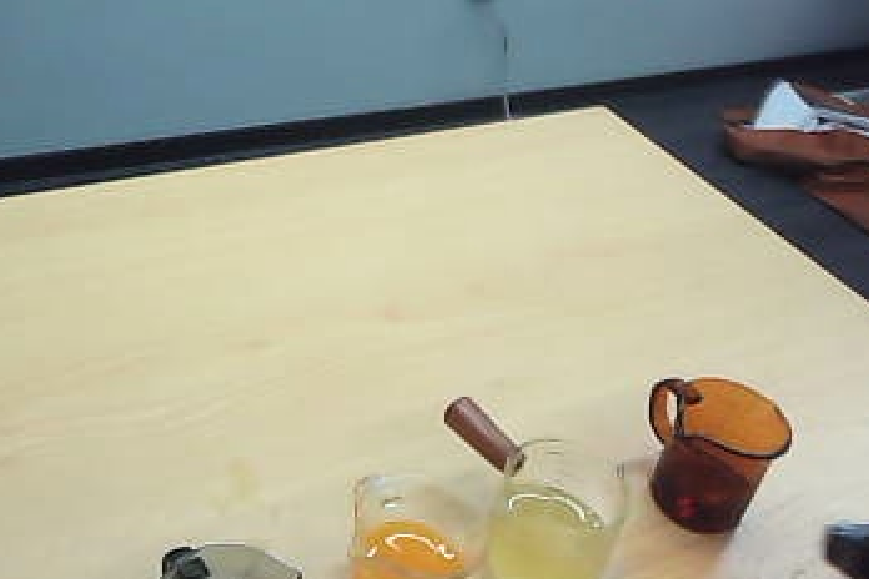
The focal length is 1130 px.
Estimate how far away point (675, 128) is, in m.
2.73
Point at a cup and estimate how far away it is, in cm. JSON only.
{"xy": [722, 433], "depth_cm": 60.0}
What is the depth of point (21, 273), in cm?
70.0
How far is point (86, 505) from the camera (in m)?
0.56
